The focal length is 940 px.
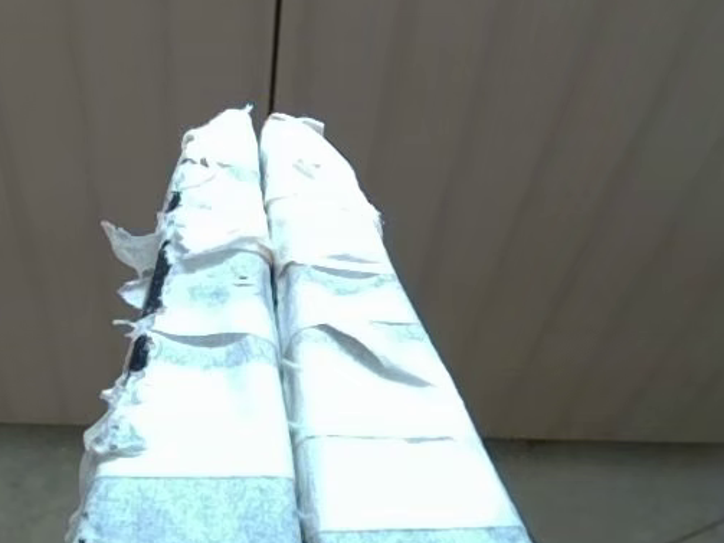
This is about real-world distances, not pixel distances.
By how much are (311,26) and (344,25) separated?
0.016 meters

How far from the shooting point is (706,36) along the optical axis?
1.581 ft

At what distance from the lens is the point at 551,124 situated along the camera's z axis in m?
0.522

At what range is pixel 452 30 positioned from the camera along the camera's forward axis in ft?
1.518

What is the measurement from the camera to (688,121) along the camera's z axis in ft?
1.738

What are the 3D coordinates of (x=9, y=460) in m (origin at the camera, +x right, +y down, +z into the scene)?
(-0.308, 0.167, 0.788)

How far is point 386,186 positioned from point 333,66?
10.1cm

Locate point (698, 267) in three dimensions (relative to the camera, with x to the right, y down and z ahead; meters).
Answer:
(0.206, -0.004, 0.639)

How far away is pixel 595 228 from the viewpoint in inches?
23.54

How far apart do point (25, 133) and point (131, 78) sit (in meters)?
0.075

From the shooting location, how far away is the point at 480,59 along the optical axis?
0.480 metres

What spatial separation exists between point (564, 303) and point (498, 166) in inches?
5.99

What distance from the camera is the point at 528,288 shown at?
64.7cm

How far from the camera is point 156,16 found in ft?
1.428

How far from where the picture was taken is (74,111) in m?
0.478

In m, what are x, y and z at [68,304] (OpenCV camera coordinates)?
(-0.202, 0.024, 0.623)

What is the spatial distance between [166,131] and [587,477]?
1.744ft
